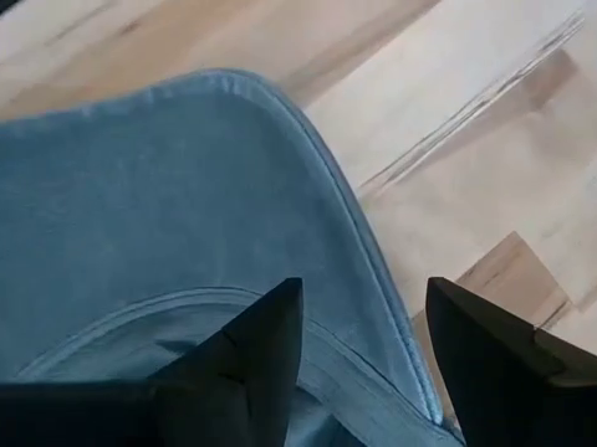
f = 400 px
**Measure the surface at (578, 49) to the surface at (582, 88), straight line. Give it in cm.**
1.7

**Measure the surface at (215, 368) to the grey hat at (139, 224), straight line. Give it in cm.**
10.2

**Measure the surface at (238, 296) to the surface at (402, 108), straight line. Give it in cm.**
9.6

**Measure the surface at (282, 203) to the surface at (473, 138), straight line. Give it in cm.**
8.1

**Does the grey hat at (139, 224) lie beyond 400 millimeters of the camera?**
Nope

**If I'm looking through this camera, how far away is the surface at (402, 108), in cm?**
15.7

